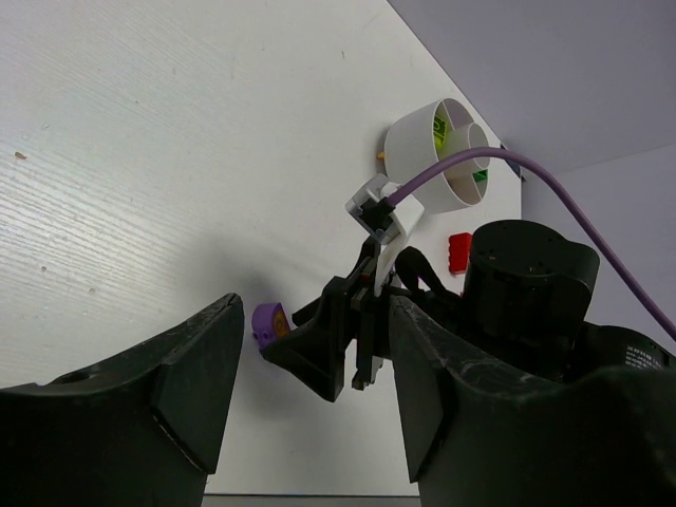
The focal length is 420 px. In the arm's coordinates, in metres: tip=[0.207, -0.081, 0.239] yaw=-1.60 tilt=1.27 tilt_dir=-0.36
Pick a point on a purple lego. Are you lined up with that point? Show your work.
Purple lego: at (268, 321)
Spot straight below the gripper: (98, 330)
Error right in the picture: about 0.135 m
Error up in the picture: about 0.014 m
Picture right, in the arm's axes = (cos(yaw), sin(yaw)) = (cos(-1.60), sin(-1.60)) = (-0.029, -1.000)
Picture up, in the arm's axes = (-sin(yaw), cos(yaw)) = (1.000, -0.029)
Move = error right * picture right + error up * picture up = 0.135 * (-0.029, -1.000) + 0.014 * (1.000, -0.029) = (0.010, -0.135) m
New position = tip + move = (0.207, -0.081) + (0.010, -0.135) = (0.217, -0.216) m
Length of the move = sqrt(0.010^2 + (-0.135)^2) = 0.135 m
Lined up (within 0.02 m)? 0.135 >= 0.02, so no
